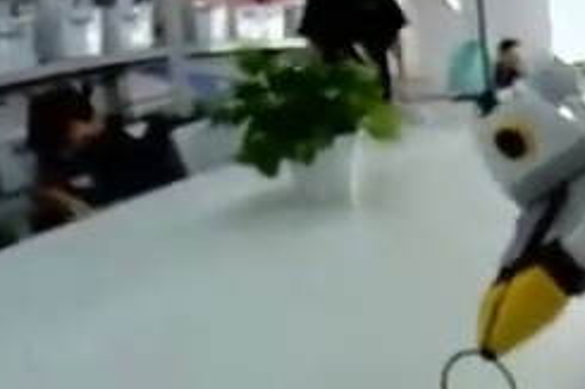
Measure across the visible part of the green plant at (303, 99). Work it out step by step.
True size ≈ 29.9 cm
Opposite edges: (224, 123), (378, 78)
Apparent size = √((378 - 224)² + (123 - 78)²) = 160 px
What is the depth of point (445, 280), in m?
0.596
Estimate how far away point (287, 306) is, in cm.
57.7
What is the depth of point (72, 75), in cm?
217.7
